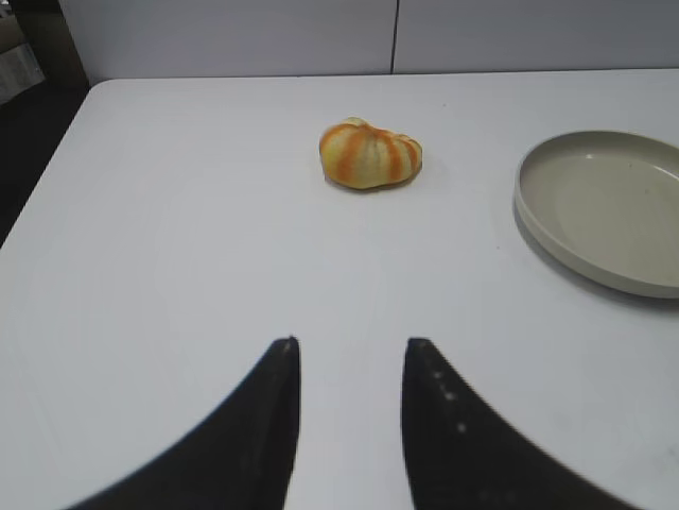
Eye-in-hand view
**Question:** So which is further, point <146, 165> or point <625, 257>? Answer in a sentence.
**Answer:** I think point <146, 165>.

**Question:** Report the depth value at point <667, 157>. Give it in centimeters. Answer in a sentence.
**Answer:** Point <667, 157> sits about 47.8 centimetres away.

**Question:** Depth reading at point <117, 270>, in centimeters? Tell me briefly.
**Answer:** 43.2 centimetres.

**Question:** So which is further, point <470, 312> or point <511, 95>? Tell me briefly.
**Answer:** Probably point <511, 95>.

